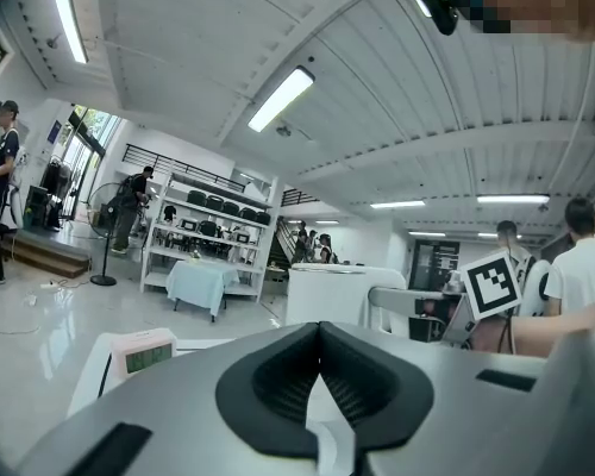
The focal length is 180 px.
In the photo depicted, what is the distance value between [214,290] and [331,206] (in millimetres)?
3738

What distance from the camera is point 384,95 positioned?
152.8cm

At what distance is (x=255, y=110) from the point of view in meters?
2.277

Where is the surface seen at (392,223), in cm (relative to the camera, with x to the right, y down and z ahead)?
(251.0, -40.7, 436.9)

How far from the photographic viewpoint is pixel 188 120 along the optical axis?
106.65 inches

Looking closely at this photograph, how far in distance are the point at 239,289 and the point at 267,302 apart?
0.575 m

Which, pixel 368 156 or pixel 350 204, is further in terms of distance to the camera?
pixel 350 204

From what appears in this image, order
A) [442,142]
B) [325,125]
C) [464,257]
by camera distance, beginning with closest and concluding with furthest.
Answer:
[442,142], [325,125], [464,257]

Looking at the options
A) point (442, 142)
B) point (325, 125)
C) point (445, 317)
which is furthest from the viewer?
point (325, 125)

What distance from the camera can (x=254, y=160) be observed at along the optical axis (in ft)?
11.910

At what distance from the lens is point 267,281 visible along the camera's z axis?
392.0 cm

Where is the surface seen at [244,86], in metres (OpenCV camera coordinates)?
(-0.707, -1.888, 1.842)

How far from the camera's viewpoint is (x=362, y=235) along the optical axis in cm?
480.7

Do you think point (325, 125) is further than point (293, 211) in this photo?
No

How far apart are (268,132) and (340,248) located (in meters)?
3.597

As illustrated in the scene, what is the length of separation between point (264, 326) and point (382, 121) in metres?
3.146

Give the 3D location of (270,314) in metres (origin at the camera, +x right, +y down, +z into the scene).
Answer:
(-0.449, 1.239, 2.779)

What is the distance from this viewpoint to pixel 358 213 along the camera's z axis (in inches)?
178.85

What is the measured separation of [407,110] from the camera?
62.96 inches

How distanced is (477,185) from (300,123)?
3.336 meters

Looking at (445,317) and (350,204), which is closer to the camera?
(445,317)

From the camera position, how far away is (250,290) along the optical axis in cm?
330.2

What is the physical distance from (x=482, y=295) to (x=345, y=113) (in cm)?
253.7
